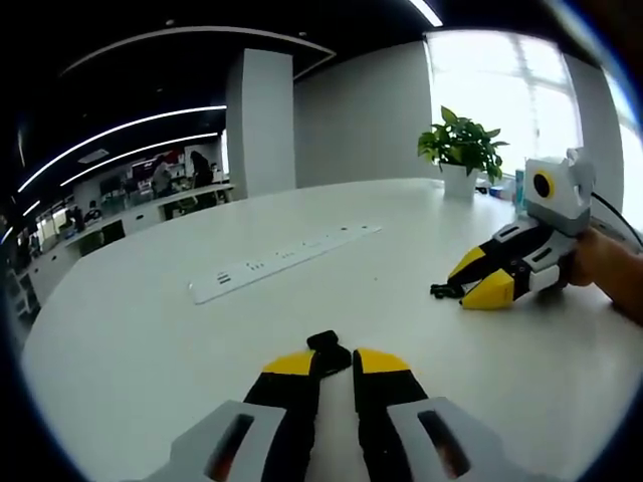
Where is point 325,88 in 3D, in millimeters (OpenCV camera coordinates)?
(-90, -2548, 2624)

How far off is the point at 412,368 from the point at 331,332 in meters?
0.057

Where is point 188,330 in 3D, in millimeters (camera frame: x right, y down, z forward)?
(-114, 64, 134)

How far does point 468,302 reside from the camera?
0.472ft

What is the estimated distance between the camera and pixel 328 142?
2935 mm

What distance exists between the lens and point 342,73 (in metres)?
2.314

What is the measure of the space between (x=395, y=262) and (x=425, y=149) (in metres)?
0.728

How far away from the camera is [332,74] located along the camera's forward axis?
2.437 m

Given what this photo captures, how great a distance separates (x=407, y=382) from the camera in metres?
0.071

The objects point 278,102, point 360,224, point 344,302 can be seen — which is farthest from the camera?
point 278,102

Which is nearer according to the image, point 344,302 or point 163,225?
point 344,302

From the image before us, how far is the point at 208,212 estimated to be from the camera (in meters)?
0.563

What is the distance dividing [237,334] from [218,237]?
0.250 m

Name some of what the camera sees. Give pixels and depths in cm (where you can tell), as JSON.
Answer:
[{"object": "white table", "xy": [151, 332]}, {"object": "white pot", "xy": [458, 182], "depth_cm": 63.0}, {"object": "leafy green plant", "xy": [462, 144], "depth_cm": 54.8}, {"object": "power strip", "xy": [283, 263], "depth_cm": 23.6}]

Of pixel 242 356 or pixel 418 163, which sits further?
pixel 418 163

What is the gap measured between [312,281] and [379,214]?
0.257 m

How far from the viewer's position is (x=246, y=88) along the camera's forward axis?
69.28 inches

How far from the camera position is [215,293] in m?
0.183
